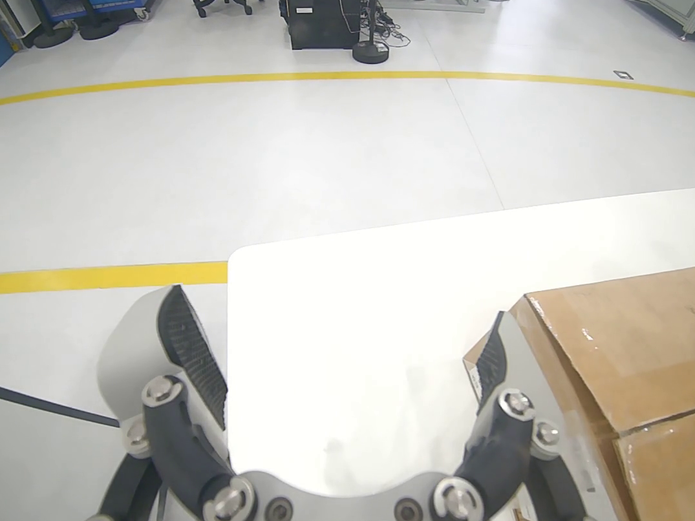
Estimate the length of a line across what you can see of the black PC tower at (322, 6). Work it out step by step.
True size ≈ 46.8 cm
Endpoints: (287, 6), (360, 6)
Size in the image = 360 − 287 = 73 px
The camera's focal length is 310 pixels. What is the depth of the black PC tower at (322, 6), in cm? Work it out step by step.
Depth = focal length × true size / size in the image = 310 × 46.8 / 73 = 198.7 cm
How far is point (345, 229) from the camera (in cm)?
131.0
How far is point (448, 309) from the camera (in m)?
0.432
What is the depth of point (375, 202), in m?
1.394
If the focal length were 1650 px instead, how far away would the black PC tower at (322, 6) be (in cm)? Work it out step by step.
Depth = focal length × true size / size in the image = 1650 × 46.8 / 73 = 1057.8 cm
